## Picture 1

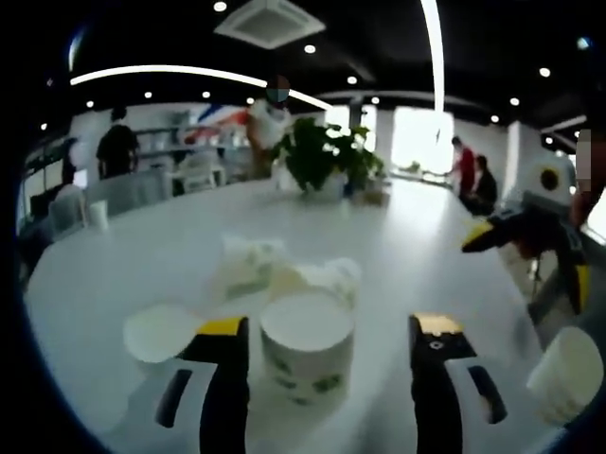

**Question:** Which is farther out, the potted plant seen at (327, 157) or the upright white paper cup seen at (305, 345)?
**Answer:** The potted plant.

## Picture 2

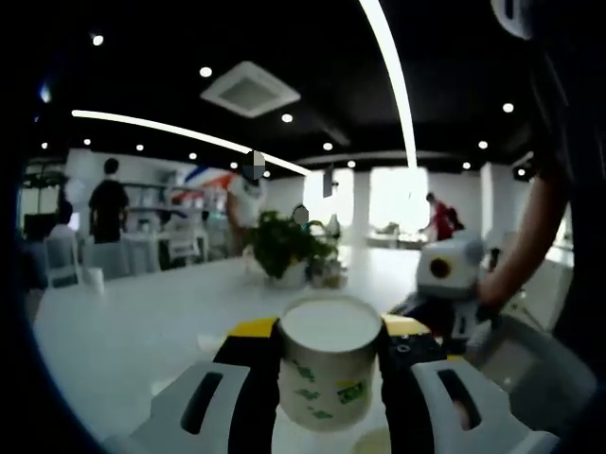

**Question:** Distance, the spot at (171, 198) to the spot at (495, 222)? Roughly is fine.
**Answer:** 7.65 m.

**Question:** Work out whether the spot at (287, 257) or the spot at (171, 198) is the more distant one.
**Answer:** The spot at (171, 198).

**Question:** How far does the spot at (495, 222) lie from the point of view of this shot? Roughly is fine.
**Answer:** 3.36 m.

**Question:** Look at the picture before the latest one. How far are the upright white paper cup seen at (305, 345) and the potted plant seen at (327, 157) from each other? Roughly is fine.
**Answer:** 0.59 m.

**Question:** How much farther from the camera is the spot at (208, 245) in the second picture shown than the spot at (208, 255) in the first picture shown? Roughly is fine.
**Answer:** 2.19 m.

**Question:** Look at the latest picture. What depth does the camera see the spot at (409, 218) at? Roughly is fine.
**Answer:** 4.95 m.

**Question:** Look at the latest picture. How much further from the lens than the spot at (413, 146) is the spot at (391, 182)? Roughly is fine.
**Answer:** 1.74 m.

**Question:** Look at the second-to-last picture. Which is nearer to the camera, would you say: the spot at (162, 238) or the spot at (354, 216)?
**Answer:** The spot at (162, 238).

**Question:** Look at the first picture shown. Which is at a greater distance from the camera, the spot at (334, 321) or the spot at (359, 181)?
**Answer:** The spot at (359, 181).

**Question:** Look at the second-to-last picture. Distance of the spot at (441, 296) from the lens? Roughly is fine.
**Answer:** 0.24 m.

